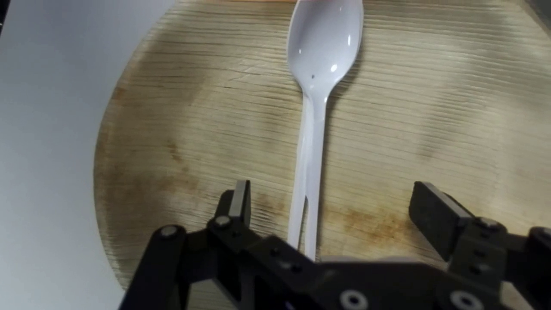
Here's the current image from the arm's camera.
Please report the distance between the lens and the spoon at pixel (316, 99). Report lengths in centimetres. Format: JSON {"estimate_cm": 16}
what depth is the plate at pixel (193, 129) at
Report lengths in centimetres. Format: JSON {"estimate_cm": 17}
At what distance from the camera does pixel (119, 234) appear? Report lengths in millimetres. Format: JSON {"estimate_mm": 159}
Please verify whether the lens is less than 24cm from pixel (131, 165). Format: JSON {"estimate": true}
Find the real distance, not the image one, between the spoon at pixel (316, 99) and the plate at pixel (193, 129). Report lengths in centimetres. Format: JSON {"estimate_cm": 7}
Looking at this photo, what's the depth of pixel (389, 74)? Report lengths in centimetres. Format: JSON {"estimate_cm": 16}
